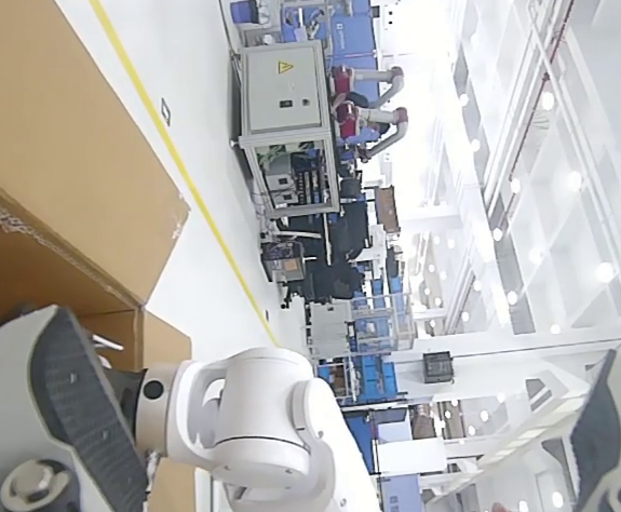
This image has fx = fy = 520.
point (x=511, y=489) observed depth (feet) = 21.6
point (x=75, y=501) observed depth (feet) = 0.3
point (x=139, y=57) observed depth (feet) = 9.2
